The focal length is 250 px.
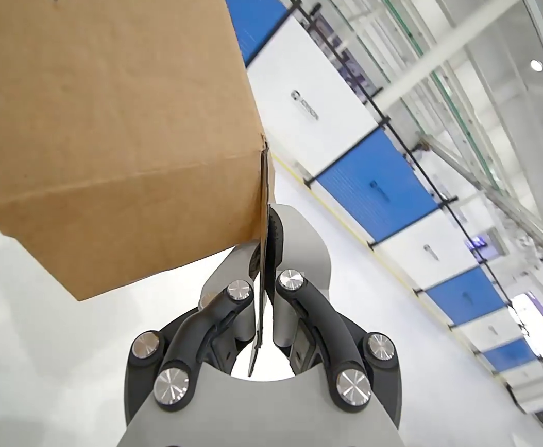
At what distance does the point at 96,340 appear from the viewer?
0.654ft

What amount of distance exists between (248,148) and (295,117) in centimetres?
277.7

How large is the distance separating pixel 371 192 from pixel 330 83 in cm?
140.4

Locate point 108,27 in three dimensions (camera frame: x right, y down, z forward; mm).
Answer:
(-56, -66, 80)

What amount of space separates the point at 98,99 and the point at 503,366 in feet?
21.758

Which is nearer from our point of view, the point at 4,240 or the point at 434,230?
the point at 4,240

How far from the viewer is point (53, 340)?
180mm

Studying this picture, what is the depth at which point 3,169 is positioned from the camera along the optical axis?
0.237 ft

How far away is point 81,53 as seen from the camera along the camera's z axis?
3.06 inches

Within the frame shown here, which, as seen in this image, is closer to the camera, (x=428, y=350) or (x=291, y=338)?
(x=291, y=338)

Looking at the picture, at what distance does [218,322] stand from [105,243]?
0.187 feet

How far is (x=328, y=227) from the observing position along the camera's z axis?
2615 mm

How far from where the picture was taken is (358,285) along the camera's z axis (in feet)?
7.662

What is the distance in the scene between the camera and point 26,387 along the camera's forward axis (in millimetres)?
156

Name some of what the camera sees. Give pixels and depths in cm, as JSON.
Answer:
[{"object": "carton", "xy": [100, 107], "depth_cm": 8.2}]

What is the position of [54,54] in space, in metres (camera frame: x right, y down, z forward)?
(-0.069, -0.053, 0.075)

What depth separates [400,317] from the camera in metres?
2.614

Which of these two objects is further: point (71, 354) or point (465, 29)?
point (465, 29)
